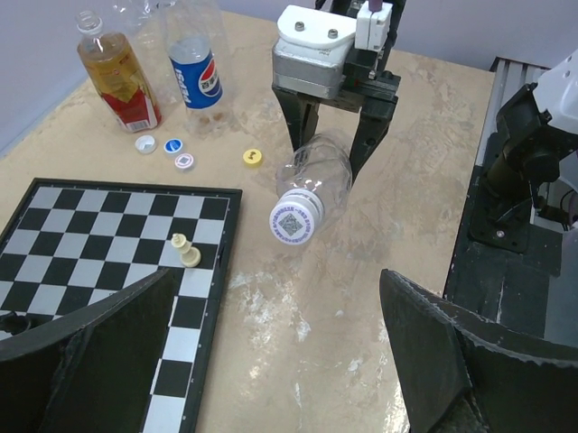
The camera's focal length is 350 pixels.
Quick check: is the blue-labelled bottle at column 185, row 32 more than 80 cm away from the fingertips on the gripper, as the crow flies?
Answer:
No.
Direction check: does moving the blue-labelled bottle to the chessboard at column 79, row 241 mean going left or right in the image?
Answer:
Left.
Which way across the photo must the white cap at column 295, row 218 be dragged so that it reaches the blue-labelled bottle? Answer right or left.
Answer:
Left.
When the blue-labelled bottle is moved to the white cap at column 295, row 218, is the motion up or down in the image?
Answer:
Down.
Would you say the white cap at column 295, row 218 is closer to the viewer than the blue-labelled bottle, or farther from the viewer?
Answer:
Closer.
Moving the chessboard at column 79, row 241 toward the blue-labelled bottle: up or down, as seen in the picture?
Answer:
Up.
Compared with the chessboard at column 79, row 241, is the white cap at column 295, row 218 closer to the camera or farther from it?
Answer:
Closer.
